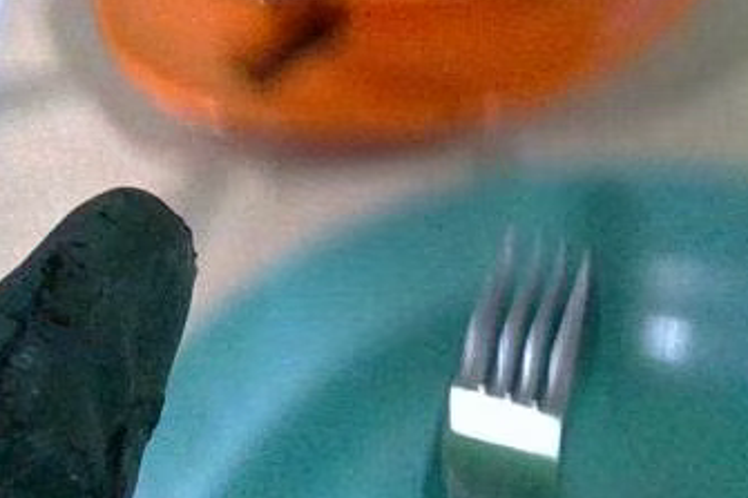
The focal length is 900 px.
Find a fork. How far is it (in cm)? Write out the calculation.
Location: (510, 389)
Endpoints: (446, 468), (554, 487)
Apparent span = √((554 − 446)² + (487 − 468)²) = 110 px
Physical span ≈ 2.2 cm
Distance = focal length × physical span ÷ apparent span = 900 × 2.2 ÷ 110 = 18.0 cm
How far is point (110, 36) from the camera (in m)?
0.283
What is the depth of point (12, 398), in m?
0.065
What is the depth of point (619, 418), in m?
0.188
